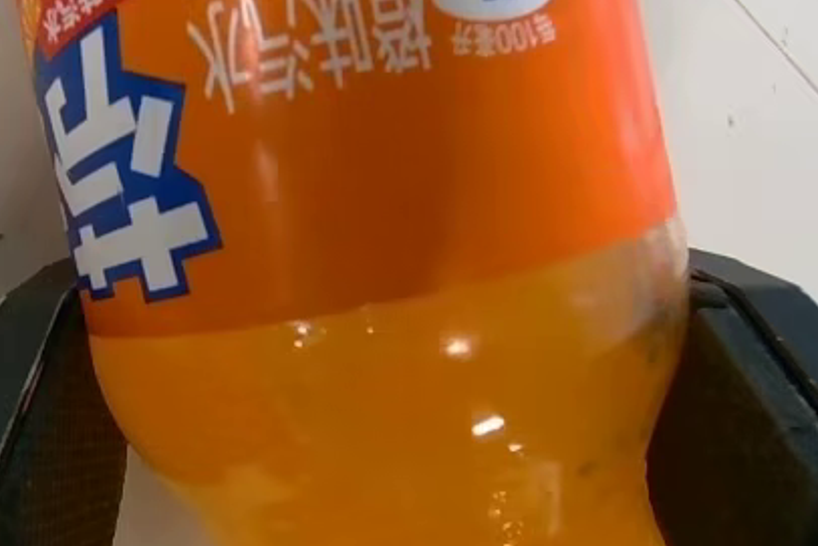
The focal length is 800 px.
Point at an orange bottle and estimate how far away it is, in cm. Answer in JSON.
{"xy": [351, 121], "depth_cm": 6.2}
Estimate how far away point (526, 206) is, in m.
0.064
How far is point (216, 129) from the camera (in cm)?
6.3
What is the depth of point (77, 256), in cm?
7.3
